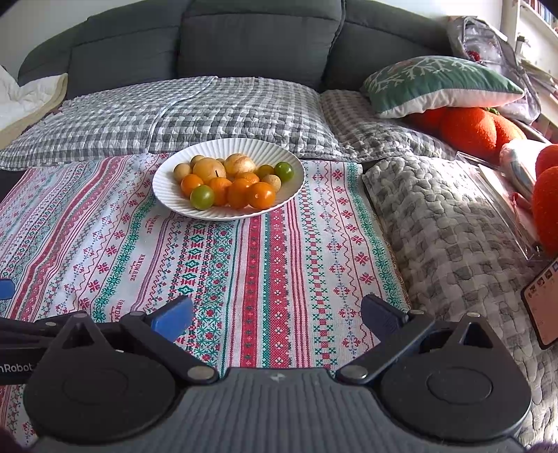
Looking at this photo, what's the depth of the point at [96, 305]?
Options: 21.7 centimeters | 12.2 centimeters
21.7 centimeters
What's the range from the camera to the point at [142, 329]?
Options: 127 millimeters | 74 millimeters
74 millimeters
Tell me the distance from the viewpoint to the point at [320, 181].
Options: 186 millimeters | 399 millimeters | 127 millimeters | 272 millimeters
399 millimeters
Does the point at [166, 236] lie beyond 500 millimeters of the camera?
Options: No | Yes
No
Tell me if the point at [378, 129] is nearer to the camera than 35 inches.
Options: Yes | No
Yes
